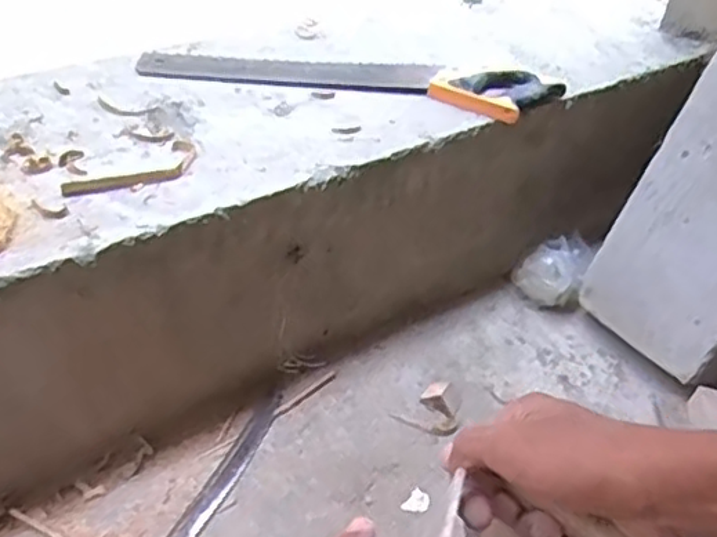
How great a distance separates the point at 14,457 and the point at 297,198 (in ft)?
1.276

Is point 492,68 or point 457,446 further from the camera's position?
point 492,68

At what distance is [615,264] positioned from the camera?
102.5 centimetres

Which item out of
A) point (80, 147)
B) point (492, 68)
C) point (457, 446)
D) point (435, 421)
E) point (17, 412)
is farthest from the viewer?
point (492, 68)

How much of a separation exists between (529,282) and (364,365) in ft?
0.905

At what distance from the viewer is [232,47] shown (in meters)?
1.031

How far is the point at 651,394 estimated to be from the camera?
38.24 inches

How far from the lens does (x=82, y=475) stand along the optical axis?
0.842 m

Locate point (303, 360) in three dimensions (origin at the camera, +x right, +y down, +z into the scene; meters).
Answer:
(-0.065, 0.110, 0.913)

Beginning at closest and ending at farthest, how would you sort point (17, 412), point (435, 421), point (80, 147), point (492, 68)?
point (17, 412) → point (80, 147) → point (435, 421) → point (492, 68)

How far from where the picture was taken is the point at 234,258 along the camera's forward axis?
807 mm

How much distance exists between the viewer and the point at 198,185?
783 millimetres

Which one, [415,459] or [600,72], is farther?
[600,72]

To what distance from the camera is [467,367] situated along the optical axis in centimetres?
100.0

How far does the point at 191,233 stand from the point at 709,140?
2.061 feet

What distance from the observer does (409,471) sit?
2.824 ft

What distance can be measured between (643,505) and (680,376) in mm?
692

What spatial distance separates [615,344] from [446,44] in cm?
46.7

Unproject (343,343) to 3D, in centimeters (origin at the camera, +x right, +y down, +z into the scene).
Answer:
(-2.0, 9.6, 99.4)

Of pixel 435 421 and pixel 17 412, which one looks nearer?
pixel 17 412

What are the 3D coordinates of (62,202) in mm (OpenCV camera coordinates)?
(-282, -63, 736)

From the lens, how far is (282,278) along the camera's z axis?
86.3cm

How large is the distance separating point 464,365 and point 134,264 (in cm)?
46.4
